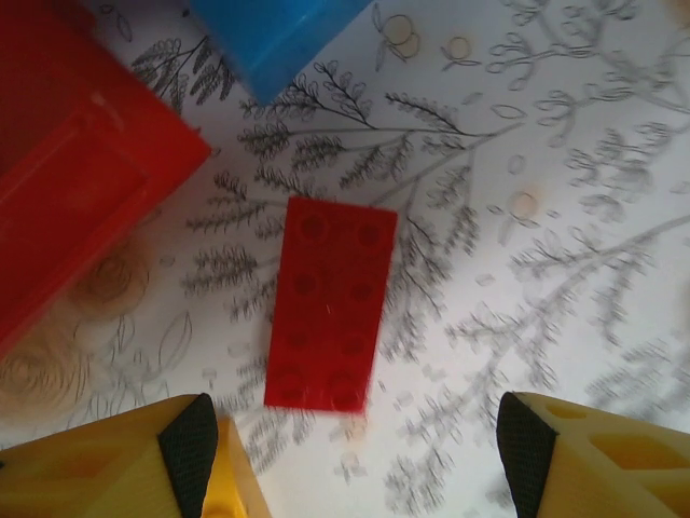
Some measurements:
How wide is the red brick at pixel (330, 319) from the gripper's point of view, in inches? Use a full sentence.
The width across the red brick at pixel (330, 319) works out to 1.2in.
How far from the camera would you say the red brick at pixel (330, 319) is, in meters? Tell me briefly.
The red brick at pixel (330, 319) sits 0.122m from the camera.
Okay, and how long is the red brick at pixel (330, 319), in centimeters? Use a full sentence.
The object referred to as the red brick at pixel (330, 319) is roughly 6.2cm long.
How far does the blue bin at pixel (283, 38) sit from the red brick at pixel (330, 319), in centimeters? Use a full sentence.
The Euclidean distance from the red brick at pixel (330, 319) to the blue bin at pixel (283, 38) measures 7.3cm.
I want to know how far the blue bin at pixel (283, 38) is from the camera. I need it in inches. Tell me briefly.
The depth of the blue bin at pixel (283, 38) is 3.1in.
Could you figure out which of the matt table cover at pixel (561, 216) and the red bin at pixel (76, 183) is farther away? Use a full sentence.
As for the matt table cover at pixel (561, 216) and the red bin at pixel (76, 183), the farther away is the matt table cover.
